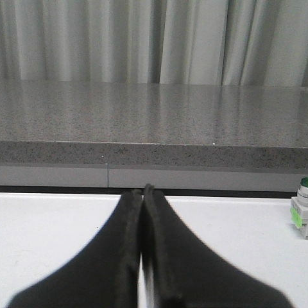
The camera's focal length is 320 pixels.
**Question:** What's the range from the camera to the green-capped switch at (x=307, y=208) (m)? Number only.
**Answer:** 0.437

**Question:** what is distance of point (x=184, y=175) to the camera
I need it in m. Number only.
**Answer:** 0.534

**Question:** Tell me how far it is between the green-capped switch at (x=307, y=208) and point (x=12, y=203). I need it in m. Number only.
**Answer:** 0.425

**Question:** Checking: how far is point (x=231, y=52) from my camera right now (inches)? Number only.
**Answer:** 43.1

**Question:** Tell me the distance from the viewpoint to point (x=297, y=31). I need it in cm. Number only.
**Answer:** 113.0

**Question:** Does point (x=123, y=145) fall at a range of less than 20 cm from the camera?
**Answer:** No.

